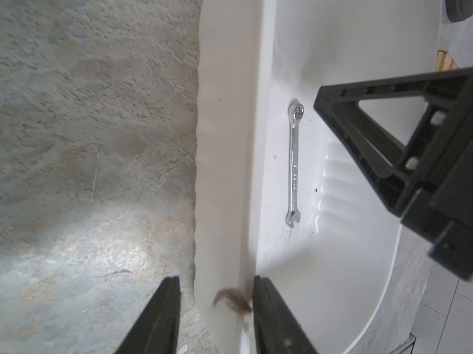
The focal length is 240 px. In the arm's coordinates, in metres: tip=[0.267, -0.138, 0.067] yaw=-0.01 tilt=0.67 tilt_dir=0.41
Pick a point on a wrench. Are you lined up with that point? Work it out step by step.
Wrench: at (294, 164)
Where the gripper would land if lowered straight down: (219, 283)
Offset right in the image ≈ 0.101 m
Offset up in the image ≈ 0.018 m
Image right, in the arm's axes = (cos(yaw), sin(yaw)) = (cos(-0.01), sin(-0.01)) = (1.000, -0.010)
Image up, in the arm's axes = (-sin(yaw), cos(yaw)) = (0.010, 1.000)
Move = offset right · image right + offset up · image up = 0.101 · (1.000, -0.010) + 0.018 · (0.010, 1.000) = (0.101, 0.017) m
Goal = tip + move = (0.267, -0.138) + (0.101, 0.017) = (0.368, -0.121) m
Length of the move = √(0.101² + 0.017²) = 0.102 m
Lined up (within 0.02 m)? 0.102 ≥ 0.02, so no
